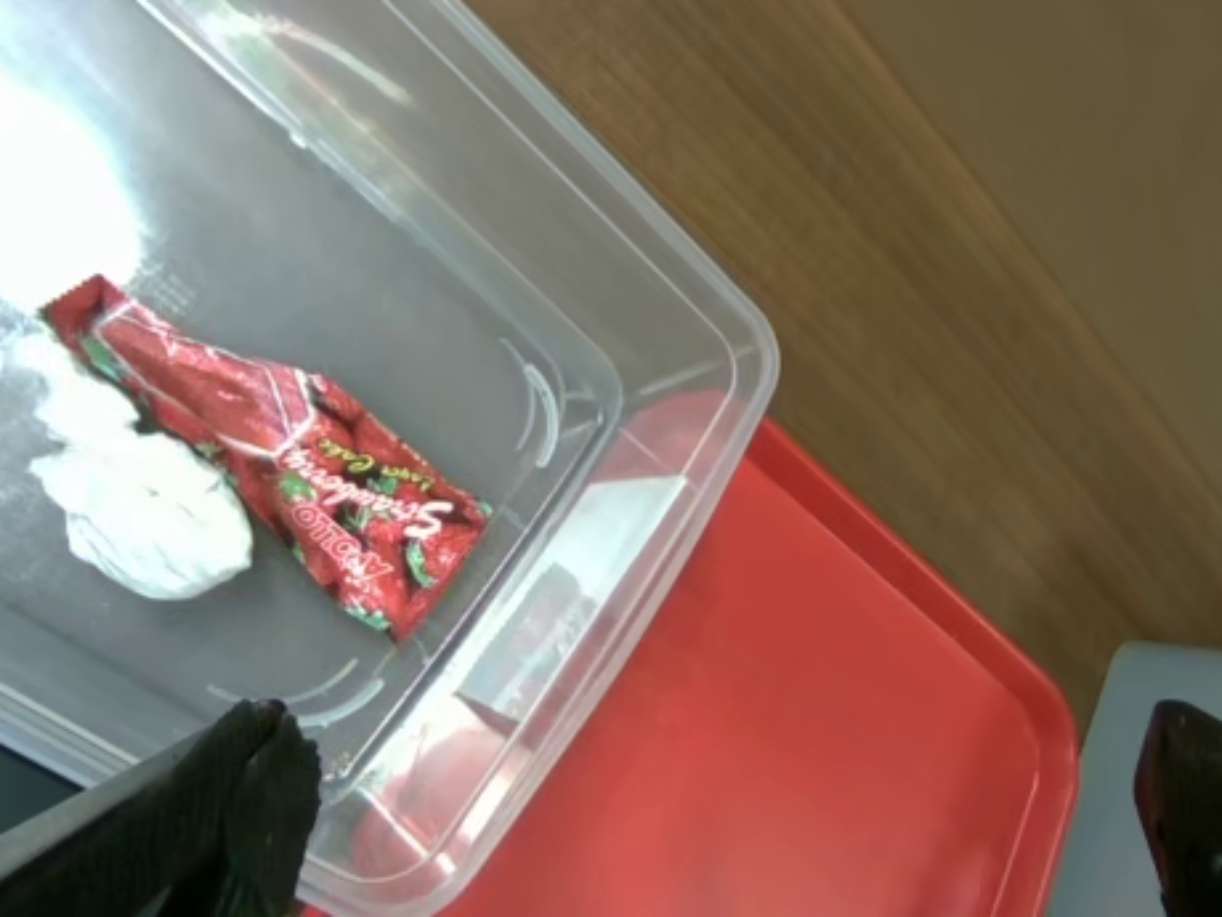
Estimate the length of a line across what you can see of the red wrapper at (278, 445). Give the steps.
True span ≈ 13.4 cm
Opposite edges: (82, 284), (445, 583)
Span in the image = √((445 - 82)² + (583 - 284)²) = 470 px
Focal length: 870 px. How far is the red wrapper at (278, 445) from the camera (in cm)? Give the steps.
Distance = focal length × true span / span in the image = 870 × 13.4 / 470 = 24.8 cm
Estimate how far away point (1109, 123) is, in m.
0.443
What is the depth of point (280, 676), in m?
0.263
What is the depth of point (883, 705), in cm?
39.0
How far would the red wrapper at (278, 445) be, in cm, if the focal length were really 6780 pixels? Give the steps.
Distance = focal length × true span / span in the image = 6780 × 13.4 / 470 = 193.3 cm
